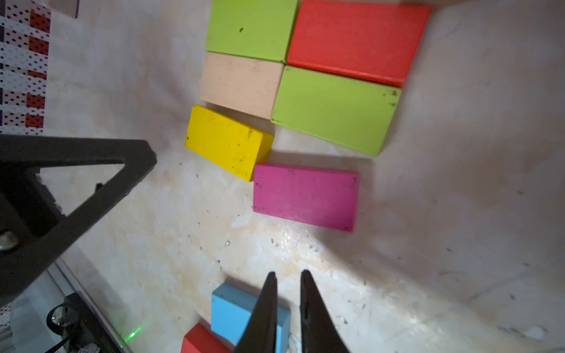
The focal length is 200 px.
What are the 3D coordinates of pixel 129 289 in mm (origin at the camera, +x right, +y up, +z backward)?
(-169, -119, -216)

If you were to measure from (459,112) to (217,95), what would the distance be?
0.435 ft

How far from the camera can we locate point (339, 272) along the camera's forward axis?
0.120 metres

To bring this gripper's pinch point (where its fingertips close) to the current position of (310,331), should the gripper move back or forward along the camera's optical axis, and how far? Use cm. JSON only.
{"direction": "back", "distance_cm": 2.8}

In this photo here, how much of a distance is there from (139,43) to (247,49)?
134 millimetres

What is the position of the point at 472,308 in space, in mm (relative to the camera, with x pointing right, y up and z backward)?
(90, -60, -95)

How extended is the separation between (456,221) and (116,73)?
29.6 centimetres

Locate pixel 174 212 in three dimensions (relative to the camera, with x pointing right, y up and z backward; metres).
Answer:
(-0.098, -0.033, -0.177)

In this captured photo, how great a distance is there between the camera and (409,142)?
0.100 meters

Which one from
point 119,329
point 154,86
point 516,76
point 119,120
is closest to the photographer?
point 516,76

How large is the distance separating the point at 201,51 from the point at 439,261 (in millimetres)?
198

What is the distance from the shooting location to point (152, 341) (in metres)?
0.205

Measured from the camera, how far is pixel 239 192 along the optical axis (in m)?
0.146

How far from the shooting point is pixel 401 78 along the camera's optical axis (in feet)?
0.287

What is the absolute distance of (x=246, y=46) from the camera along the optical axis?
0.118 meters

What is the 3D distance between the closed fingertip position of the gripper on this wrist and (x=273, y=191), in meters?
0.047

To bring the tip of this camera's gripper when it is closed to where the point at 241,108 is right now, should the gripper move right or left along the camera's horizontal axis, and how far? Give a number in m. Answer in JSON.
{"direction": "left", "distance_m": 0.027}

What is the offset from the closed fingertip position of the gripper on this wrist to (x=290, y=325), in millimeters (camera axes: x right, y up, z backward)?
(4, -47, -41)

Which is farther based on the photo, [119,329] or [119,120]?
[119,329]

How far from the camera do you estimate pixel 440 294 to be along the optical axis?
99 mm

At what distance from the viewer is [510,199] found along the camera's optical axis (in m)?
0.086

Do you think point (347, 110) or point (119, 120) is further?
point (119, 120)

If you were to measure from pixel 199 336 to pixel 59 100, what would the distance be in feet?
1.040

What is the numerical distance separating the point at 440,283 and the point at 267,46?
0.148 m

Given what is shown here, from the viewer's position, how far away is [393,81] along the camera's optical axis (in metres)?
0.089

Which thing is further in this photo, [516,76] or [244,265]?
[244,265]

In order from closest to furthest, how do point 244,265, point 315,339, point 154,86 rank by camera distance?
point 315,339 → point 244,265 → point 154,86
